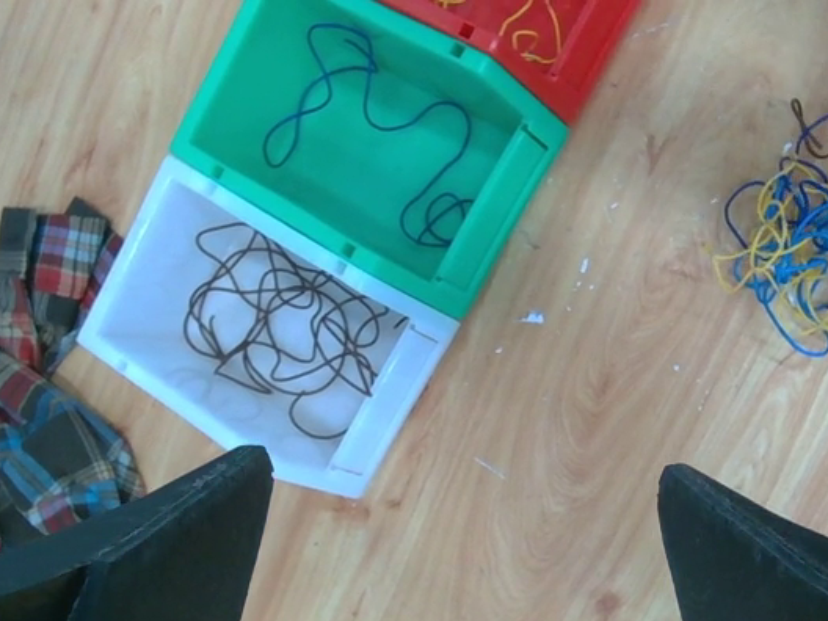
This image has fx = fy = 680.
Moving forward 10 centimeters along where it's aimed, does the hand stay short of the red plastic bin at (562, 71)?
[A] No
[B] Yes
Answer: [B]
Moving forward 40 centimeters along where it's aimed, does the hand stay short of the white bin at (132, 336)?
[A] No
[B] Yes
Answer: [A]
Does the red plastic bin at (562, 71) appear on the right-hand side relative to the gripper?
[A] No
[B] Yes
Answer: [B]
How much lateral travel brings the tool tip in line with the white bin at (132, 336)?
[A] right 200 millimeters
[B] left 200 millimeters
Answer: [B]
